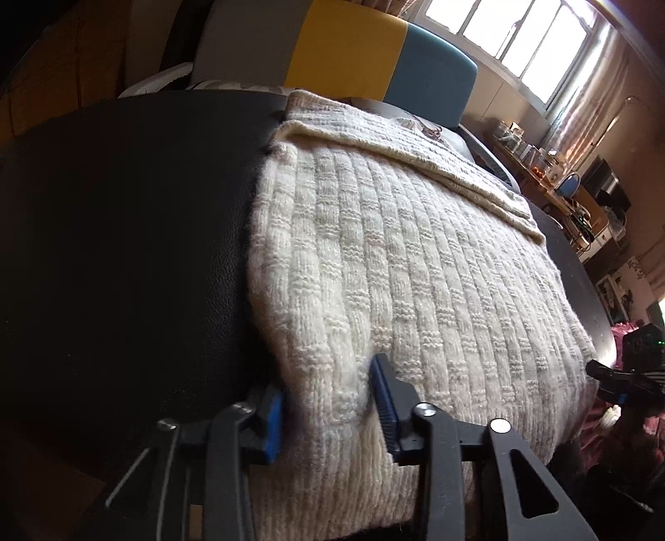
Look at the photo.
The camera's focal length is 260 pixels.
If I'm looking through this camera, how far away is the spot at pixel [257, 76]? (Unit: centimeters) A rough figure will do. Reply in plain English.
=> The spot at pixel [257, 76] sits 66 centimeters from the camera.
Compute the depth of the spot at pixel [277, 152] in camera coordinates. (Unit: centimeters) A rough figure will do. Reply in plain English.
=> The camera is separated from the spot at pixel [277, 152] by 20 centimeters.
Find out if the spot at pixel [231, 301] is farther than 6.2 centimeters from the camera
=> yes
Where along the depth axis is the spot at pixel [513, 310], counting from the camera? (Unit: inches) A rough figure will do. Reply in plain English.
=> From the lens, the spot at pixel [513, 310] is about 7 inches away.
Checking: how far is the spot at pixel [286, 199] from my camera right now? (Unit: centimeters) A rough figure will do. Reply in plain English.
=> The depth of the spot at pixel [286, 199] is 17 centimeters.
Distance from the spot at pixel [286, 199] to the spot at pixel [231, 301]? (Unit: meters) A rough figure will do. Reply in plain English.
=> The real-world distance between the spot at pixel [231, 301] and the spot at pixel [286, 199] is approximately 0.08 meters.
